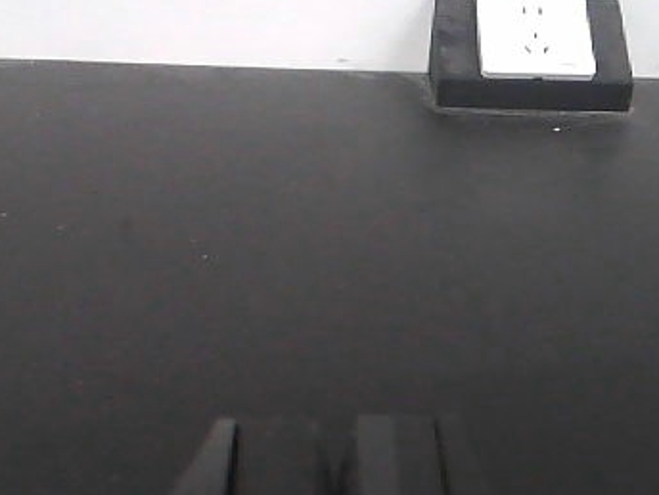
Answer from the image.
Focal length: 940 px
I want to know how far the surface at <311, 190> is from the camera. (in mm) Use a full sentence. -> The surface at <311, 190> sits 583 mm from the camera.
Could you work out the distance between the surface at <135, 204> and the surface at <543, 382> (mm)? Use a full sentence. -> The straight-line distance between the surface at <135, 204> and the surface at <543, 382> is 269 mm.
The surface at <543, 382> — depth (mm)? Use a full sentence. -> The image puts the surface at <543, 382> at a depth of 409 mm.
